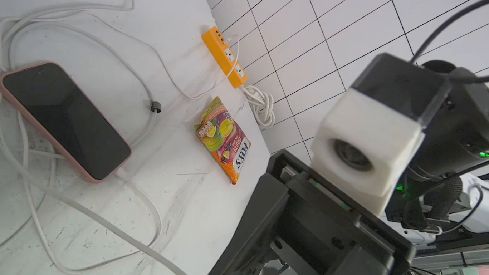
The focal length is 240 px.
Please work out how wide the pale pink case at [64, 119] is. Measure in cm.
That'd be about 7.1 centimetres.
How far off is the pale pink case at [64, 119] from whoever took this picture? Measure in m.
About 0.296 metres.
